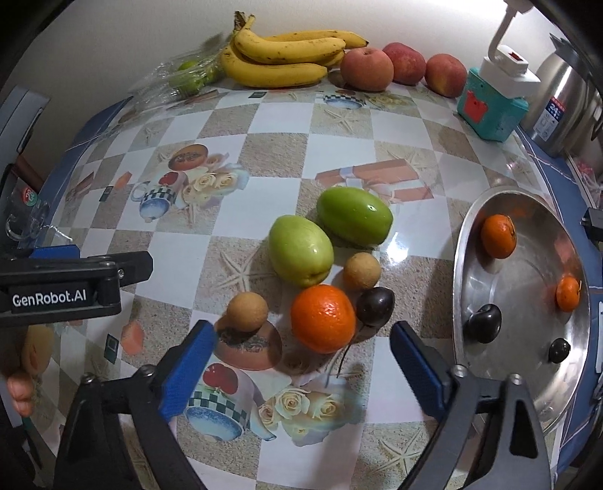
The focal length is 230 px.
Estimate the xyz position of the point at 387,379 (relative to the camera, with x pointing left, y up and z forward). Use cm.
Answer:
(-5.8, -8.1, 13.1)

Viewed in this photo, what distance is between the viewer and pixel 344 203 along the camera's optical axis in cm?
14.6

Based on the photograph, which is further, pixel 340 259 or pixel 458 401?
pixel 340 259

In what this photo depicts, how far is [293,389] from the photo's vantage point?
134 millimetres

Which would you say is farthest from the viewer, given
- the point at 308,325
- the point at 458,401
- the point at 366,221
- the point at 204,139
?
the point at 204,139

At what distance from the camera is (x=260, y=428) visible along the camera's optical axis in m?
0.125

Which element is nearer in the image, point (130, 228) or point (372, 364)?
point (372, 364)

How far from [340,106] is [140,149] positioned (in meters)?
0.274

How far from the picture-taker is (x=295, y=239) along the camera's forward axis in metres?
0.135

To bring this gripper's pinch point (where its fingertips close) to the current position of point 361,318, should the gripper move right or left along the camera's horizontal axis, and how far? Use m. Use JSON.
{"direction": "right", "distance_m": 0.035}

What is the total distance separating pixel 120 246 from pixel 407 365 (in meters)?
0.260

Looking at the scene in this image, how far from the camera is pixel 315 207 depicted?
180 mm

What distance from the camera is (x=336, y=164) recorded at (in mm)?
195

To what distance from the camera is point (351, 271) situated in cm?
14.0

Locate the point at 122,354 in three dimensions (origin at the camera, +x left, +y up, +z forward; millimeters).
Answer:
(155, -83, 145)

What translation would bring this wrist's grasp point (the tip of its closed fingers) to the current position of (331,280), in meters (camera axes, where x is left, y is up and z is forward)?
(-0.020, 0.022, 0.030)

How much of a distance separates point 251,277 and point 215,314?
0.038 meters

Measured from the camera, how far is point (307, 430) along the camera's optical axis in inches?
4.82

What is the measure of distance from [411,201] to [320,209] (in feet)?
0.275

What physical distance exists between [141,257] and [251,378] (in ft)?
0.347

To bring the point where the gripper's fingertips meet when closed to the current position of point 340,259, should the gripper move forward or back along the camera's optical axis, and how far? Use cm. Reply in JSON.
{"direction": "forward", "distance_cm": 3.5}

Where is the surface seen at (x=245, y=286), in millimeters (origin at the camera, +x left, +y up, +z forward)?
(39, -20, 163)

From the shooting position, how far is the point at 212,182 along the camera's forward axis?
19.8cm

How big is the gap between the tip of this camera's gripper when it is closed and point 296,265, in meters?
0.033

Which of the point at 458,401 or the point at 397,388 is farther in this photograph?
the point at 397,388

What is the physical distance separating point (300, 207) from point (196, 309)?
0.370ft

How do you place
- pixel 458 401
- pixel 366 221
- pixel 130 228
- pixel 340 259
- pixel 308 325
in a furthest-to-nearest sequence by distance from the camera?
pixel 130 228, pixel 340 259, pixel 366 221, pixel 308 325, pixel 458 401
